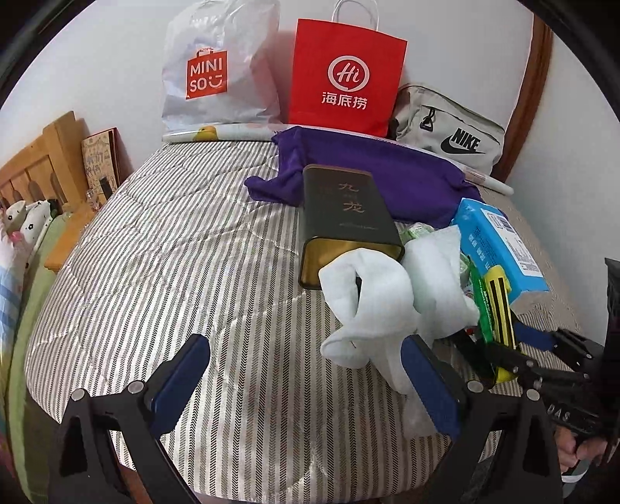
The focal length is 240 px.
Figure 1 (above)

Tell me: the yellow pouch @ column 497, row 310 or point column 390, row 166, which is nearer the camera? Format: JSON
{"estimate": "yellow pouch @ column 497, row 310"}

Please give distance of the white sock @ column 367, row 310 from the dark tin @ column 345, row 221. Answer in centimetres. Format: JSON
{"estimate_cm": 7.0}

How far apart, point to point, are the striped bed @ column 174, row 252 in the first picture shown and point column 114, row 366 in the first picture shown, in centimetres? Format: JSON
{"estimate_cm": 13.1}

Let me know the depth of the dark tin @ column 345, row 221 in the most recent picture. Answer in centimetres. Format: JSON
{"estimate_cm": 17.8}

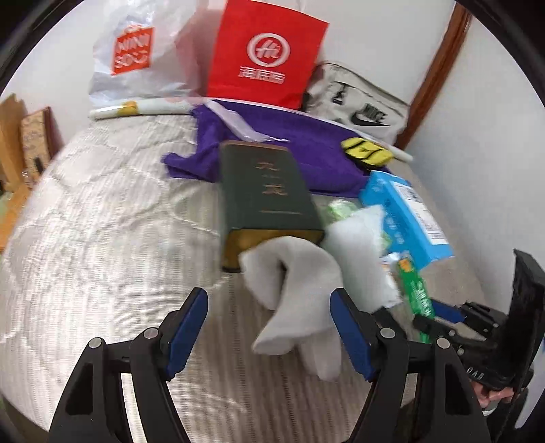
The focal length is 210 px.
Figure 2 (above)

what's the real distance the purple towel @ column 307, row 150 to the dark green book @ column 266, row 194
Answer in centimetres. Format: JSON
{"estimate_cm": 24.0}

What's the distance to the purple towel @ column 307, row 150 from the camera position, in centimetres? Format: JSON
{"estimate_cm": 35.2}

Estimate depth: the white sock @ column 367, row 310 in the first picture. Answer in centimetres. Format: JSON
{"estimate_cm": 15.0}

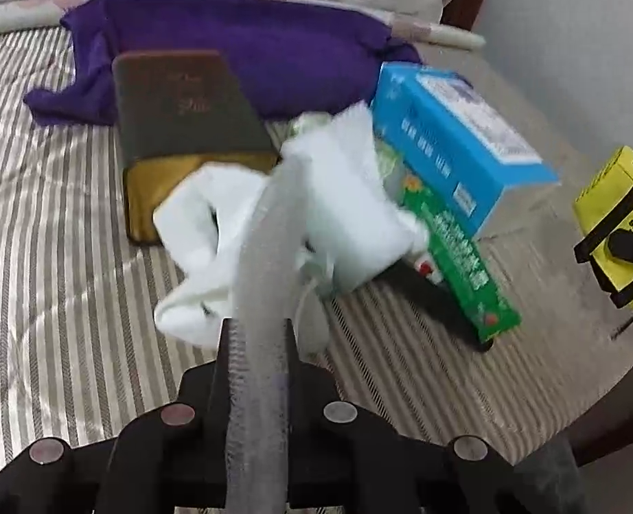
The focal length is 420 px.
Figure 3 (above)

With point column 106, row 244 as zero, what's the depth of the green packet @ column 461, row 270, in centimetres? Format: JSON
{"estimate_cm": 5.7}

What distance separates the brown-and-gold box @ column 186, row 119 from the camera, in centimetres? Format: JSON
{"estimate_cm": 19.9}

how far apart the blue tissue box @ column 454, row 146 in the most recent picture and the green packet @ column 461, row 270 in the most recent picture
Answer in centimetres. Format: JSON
{"estimate_cm": 8.9}

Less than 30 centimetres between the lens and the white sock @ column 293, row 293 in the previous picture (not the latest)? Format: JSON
{"estimate": true}

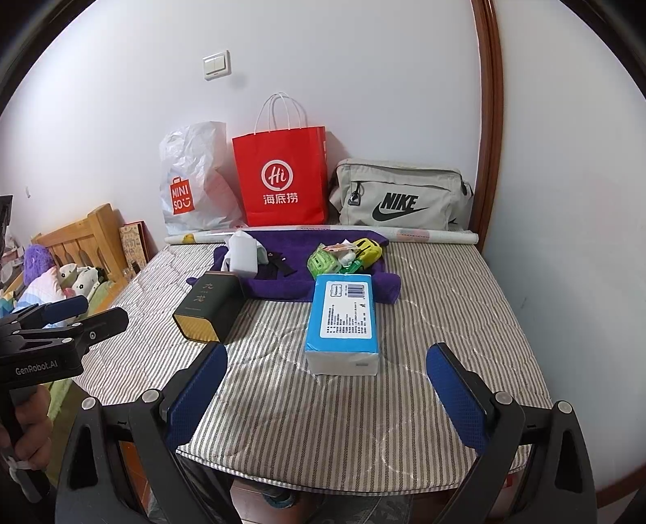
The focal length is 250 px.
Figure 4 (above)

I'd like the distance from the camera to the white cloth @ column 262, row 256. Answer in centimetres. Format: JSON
{"estimate_cm": 53.3}

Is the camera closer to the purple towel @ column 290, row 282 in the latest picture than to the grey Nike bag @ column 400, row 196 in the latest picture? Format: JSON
{"estimate": true}

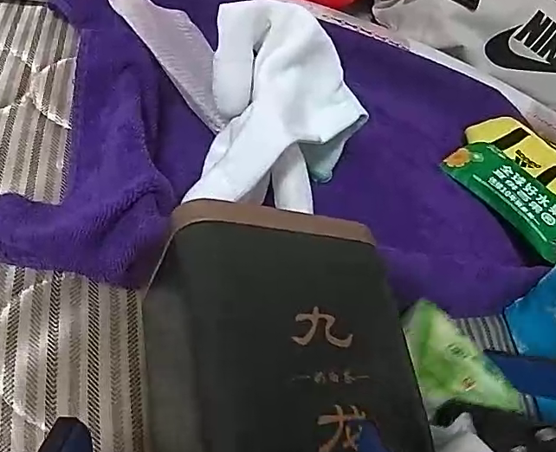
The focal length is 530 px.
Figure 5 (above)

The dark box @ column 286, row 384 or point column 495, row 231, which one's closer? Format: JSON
{"estimate": "dark box @ column 286, row 384"}

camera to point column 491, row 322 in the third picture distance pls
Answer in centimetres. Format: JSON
{"estimate_cm": 25.1}

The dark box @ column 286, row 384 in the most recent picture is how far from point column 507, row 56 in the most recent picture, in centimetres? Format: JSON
{"estimate_cm": 45.7}

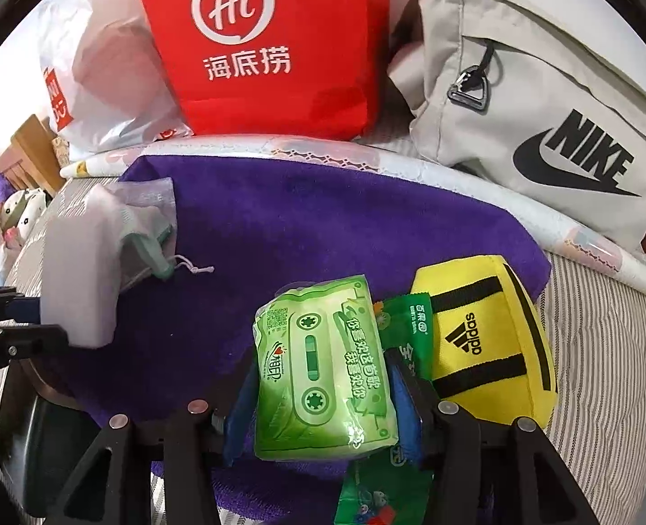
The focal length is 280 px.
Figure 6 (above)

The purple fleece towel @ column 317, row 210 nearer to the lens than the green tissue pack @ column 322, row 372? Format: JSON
{"estimate": false}

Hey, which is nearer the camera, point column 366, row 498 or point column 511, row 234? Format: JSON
{"estimate": "point column 366, row 498"}

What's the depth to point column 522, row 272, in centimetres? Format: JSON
{"estimate_cm": 13.7}

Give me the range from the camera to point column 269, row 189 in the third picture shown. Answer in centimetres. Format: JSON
{"estimate_cm": 17.0}

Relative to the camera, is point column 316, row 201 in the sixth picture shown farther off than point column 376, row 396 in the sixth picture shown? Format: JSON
{"estimate": true}

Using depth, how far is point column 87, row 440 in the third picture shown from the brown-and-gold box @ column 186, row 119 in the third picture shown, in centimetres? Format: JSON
{"estimate_cm": 16.2}

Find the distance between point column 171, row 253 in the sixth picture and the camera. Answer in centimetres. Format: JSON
{"estimate_cm": 19.3}

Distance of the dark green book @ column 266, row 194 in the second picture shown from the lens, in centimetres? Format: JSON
{"estimate_cm": 15.9}

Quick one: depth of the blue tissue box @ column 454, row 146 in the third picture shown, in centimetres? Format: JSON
{"estimate_cm": 28.6}

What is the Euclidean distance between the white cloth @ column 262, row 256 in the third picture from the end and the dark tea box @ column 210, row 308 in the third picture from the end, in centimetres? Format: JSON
{"estimate_cm": 20.7}

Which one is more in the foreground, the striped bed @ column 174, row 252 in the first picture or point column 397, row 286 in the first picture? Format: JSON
{"estimate": "point column 397, row 286 in the first picture"}

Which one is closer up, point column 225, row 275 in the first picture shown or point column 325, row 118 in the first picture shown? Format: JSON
{"estimate": "point column 225, row 275 in the first picture shown"}

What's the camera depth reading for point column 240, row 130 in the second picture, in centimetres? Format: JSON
{"estimate_cm": 28.4}

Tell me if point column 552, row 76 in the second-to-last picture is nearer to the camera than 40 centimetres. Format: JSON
{"estimate": false}

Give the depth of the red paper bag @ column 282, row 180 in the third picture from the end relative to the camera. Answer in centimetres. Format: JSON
{"estimate_cm": 62.4}

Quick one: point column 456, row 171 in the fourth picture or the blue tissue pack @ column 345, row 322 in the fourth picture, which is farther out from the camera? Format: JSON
{"estimate": "point column 456, row 171 in the fourth picture"}

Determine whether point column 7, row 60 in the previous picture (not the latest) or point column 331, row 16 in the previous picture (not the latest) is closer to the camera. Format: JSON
{"estimate": "point column 7, row 60 in the previous picture (not the latest)"}

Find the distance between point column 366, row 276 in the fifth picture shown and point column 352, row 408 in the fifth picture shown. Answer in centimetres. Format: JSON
{"estimate_cm": 5.2}

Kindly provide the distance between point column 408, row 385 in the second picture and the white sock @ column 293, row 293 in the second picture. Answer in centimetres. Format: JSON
{"estimate_cm": 19.4}

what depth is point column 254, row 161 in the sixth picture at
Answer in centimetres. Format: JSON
{"estimate_cm": 20.2}

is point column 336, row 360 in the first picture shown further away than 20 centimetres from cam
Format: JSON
{"estimate": false}

